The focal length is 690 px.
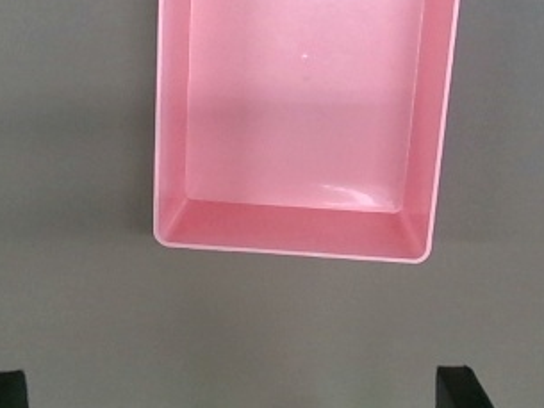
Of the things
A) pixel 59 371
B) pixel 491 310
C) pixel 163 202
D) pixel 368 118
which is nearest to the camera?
pixel 163 202

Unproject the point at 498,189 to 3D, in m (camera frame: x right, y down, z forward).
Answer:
(0.224, -0.015, 0.683)

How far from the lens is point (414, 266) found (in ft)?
2.344

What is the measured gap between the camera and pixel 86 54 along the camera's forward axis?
65.8 cm

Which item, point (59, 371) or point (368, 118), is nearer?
point (368, 118)

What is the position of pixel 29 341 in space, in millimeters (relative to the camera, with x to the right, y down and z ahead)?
(-261, 146, 764)

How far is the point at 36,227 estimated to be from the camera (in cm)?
72.0

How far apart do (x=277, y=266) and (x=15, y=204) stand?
27.6 cm

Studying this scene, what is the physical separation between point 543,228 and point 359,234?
19.5 cm

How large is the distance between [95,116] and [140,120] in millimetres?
44

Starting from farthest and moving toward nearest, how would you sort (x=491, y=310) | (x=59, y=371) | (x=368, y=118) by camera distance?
1. (x=59, y=371)
2. (x=491, y=310)
3. (x=368, y=118)

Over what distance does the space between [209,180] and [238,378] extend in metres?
0.223

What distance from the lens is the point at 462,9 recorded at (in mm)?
627

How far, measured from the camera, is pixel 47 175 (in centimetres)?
70.1

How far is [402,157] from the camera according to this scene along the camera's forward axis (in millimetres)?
677

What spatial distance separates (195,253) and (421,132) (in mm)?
261

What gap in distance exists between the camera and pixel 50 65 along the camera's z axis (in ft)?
2.176

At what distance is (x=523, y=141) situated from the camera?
26.21 inches

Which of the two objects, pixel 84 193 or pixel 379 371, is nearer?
pixel 84 193

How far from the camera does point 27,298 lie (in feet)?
2.453

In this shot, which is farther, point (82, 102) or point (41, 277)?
point (41, 277)

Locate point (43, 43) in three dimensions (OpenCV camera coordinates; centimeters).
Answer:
(-22.1, -15.6, 65.7)

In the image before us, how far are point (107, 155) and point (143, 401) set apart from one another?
280mm
